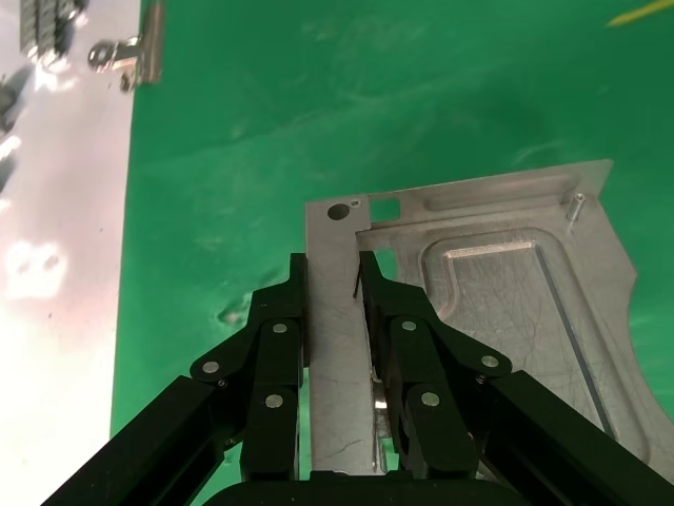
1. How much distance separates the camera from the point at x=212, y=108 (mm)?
about 309 mm
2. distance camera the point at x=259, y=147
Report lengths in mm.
about 286 mm
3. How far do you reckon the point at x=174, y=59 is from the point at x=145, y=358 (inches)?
about 8.7 in
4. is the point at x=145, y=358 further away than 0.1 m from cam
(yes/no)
yes
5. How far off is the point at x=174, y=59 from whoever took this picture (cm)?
about 33.6 cm
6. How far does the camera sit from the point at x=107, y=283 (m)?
about 0.458 m
